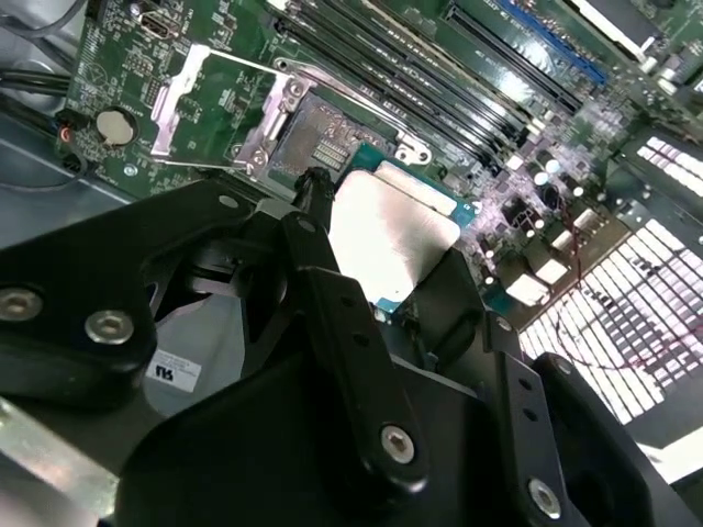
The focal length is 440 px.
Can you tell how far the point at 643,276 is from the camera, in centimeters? 22.7 cm
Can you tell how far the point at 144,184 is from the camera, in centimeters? 27.2 cm
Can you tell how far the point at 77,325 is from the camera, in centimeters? 6.1 cm
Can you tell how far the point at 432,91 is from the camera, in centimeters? 23.7 cm
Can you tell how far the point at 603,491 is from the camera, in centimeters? 8.9 cm
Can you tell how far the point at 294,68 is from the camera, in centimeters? 23.1 cm
